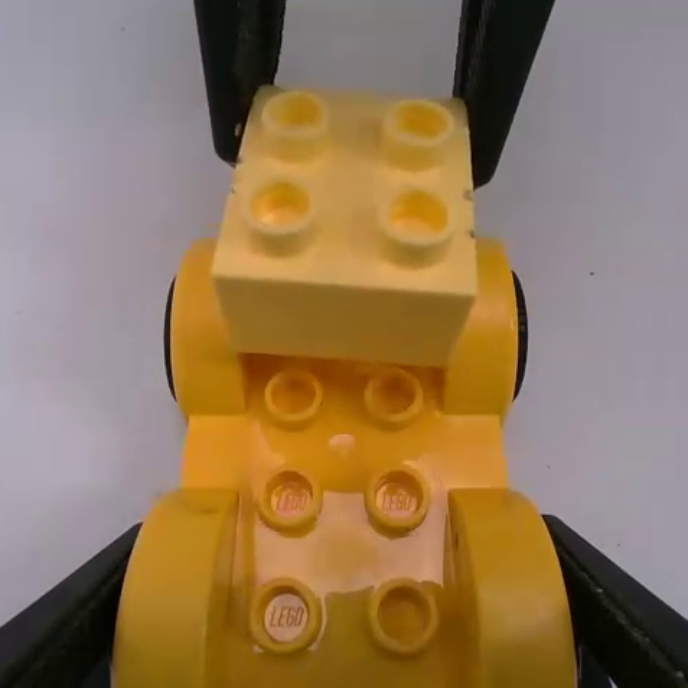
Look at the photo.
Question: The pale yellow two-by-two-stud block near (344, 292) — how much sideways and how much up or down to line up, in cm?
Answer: Shift 0.0 cm to the left and 4.8 cm up.

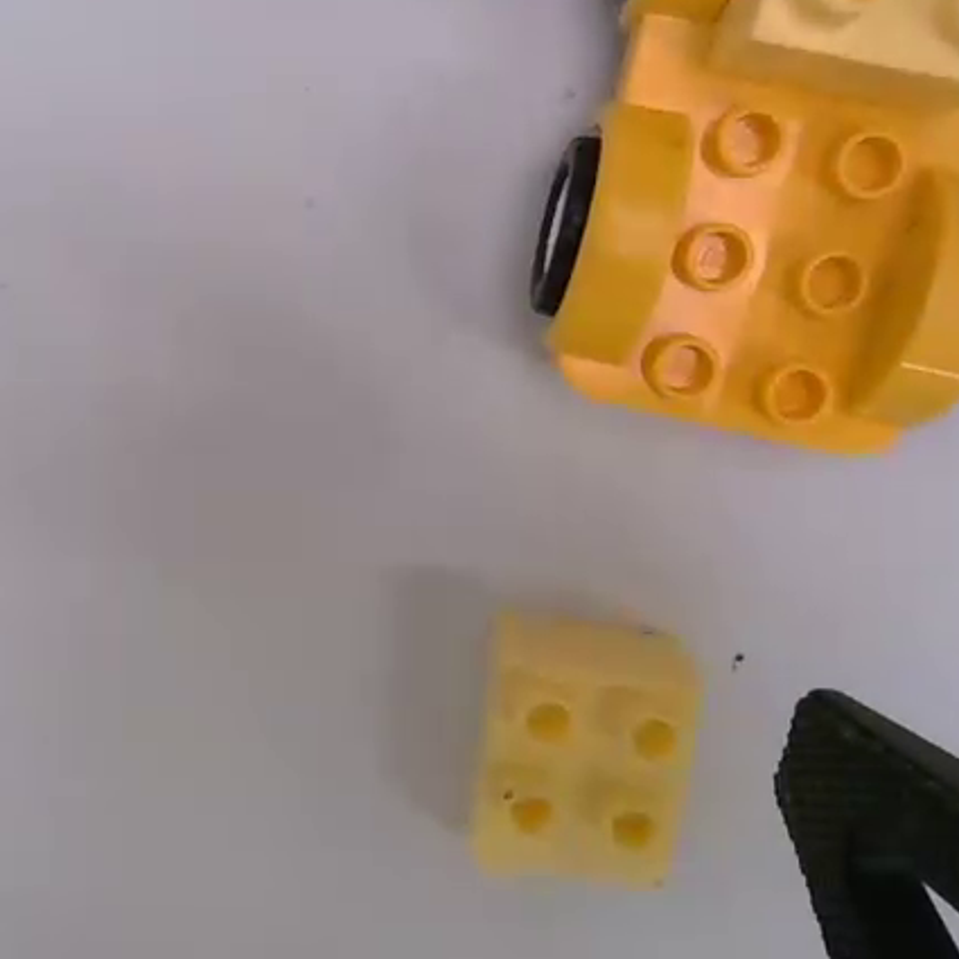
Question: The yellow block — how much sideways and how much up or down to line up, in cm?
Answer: Shift 3.6 cm to the right and 3.5 cm down.

